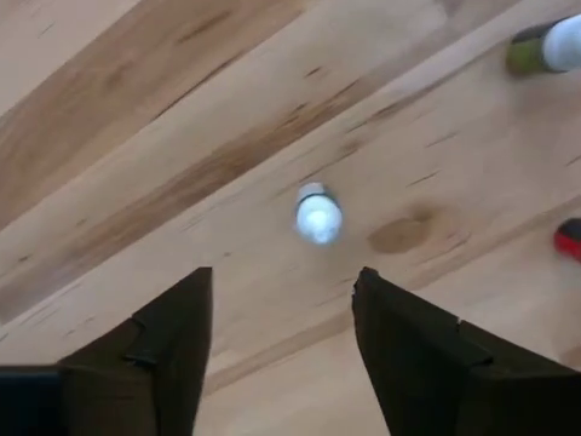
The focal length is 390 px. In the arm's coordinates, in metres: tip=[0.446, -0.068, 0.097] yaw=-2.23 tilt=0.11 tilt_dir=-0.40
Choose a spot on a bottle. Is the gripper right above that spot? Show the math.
Bottle: pixel (318, 212)
Where the gripper would land: (279, 217)
Error right in the image ≈ 0.014 m
Error up in the image ≈ 0.012 m
Image right, in the arm's axes = (cos(yaw), sin(yaw)) = (cos(-2.23), sin(-2.23)) = (-0.612, -0.790)
Image up, in the arm's axes = (-sin(yaw), cos(yaw)) = (0.790, -0.612)
Move = error right * image right + error up * image up = 0.014 * (-0.612, -0.790) + 0.012 * (0.790, -0.612) = (0.001, -0.018) m
Target = tip + move = (0.446, -0.068) + (0.001, -0.018) = (0.447, -0.086) m
Distance to move = sqrt(0.001^2 + (-0.018)^2) = 0.018 m
Lined up (within 0.02 m)? 0.018 < 0.02, so yes
